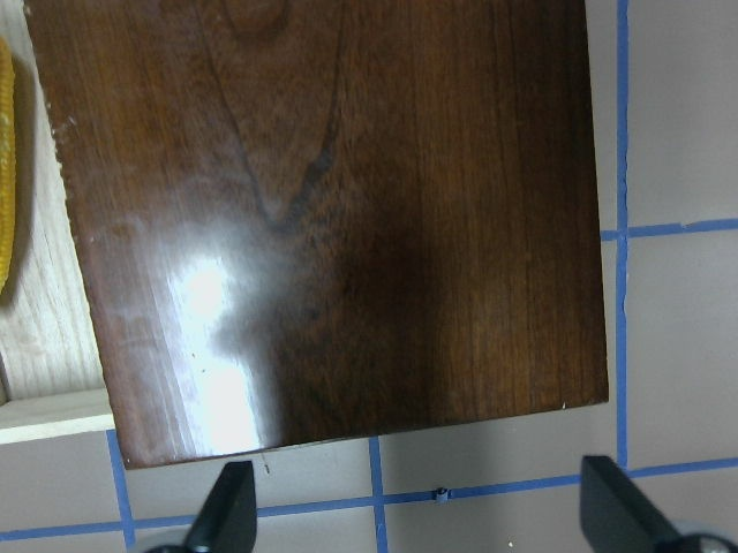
**Question:** Along the viewing direction, how far away is pixel (x=581, y=399)?
**Answer:** 11.4 inches

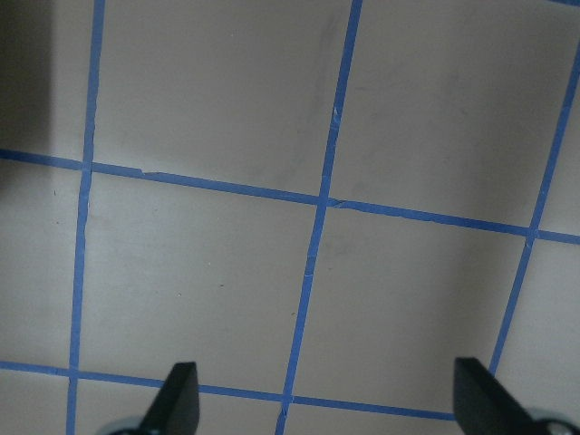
**Question:** Along the viewing direction, how far away is pixel (x=316, y=128)?
**Answer:** 17.3 inches

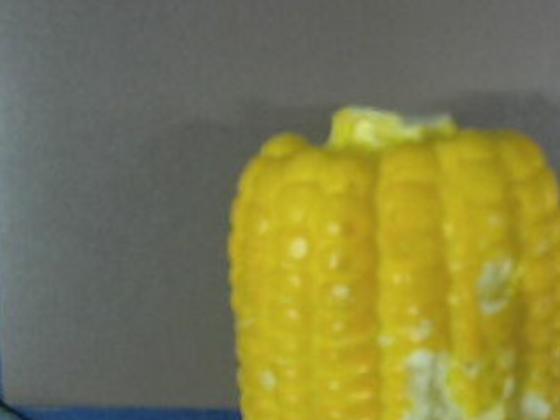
**Question:** Along the viewing direction, how far away is pixel (x=312, y=83)?
**Answer:** 5.9 inches

